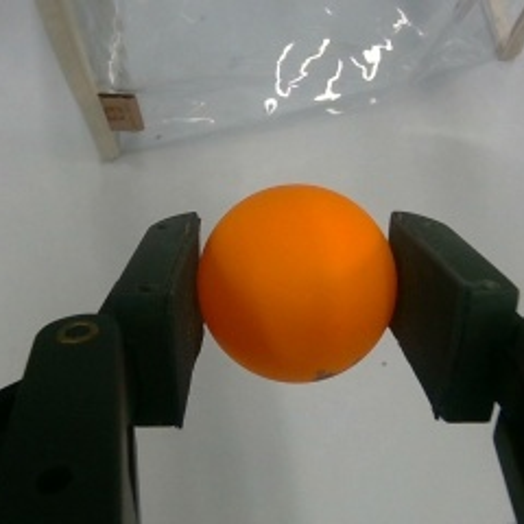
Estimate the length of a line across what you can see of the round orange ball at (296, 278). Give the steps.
True size ≈ 4.0 cm
Endpoints: (296, 184), (296, 380)
Size in pixels = 380 − 184 = 196 px
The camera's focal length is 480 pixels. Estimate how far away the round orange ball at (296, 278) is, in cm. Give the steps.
Depth = focal length × true size ÷ size in pixels = 480 × 4.0 ÷ 196 = 9.8 cm
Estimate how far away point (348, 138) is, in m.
0.276
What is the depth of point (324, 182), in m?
0.273
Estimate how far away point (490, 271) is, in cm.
7.9
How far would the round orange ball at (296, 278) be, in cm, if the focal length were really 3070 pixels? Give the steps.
Depth = focal length × true size ÷ size in pixels = 3070 × 4.0 ÷ 196 = 62.7 cm
